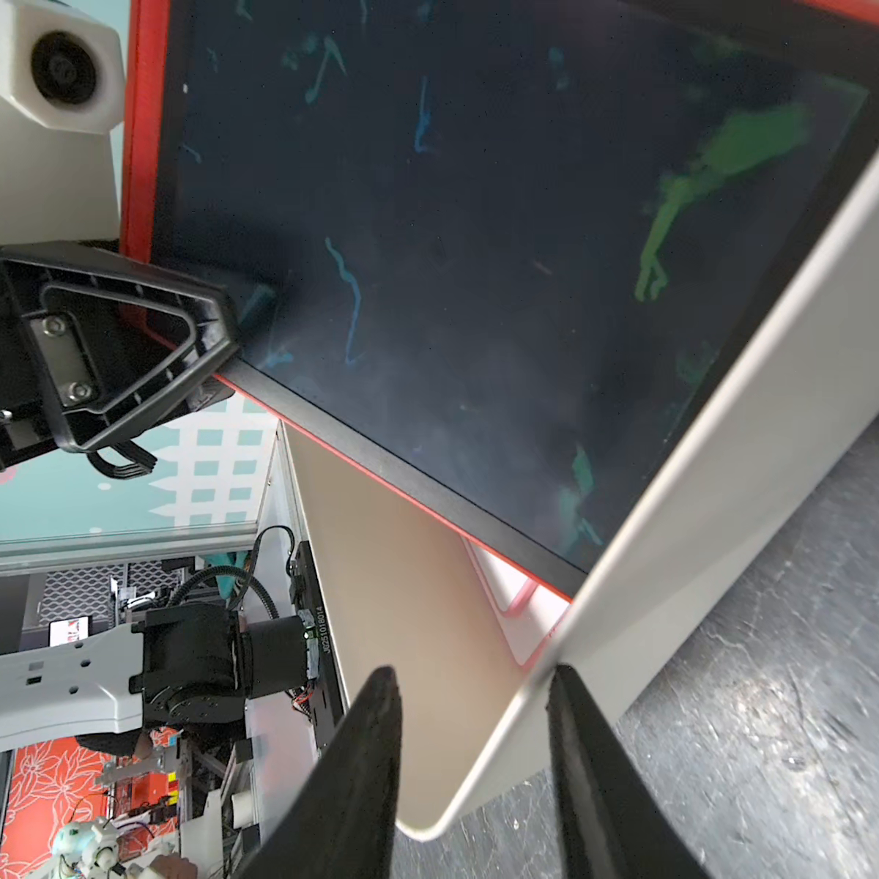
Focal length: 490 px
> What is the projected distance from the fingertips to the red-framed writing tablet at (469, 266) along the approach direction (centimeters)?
About 6.2 centimeters
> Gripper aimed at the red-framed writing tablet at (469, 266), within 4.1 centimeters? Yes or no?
No
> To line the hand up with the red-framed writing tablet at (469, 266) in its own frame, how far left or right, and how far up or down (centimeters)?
0.3 centimeters to the left / 6.7 centimeters up
